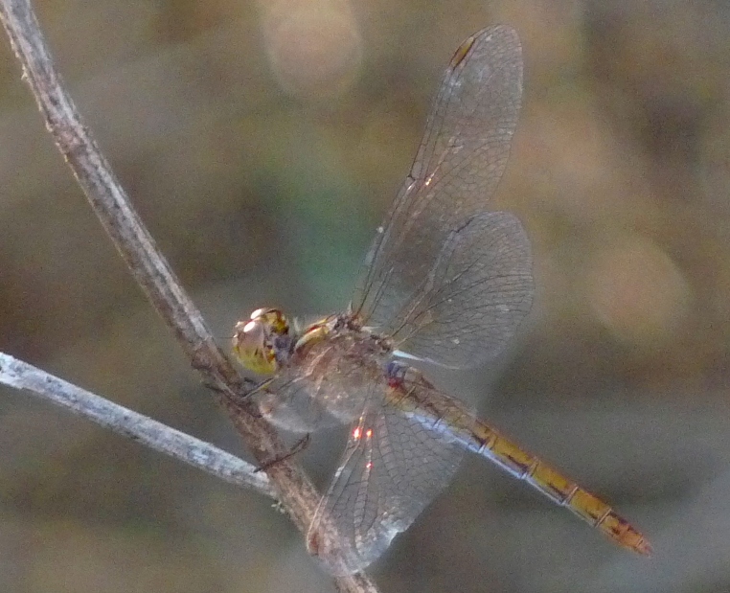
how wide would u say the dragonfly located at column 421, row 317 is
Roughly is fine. 47 millimetres.
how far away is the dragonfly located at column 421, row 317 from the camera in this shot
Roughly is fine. 93 millimetres.
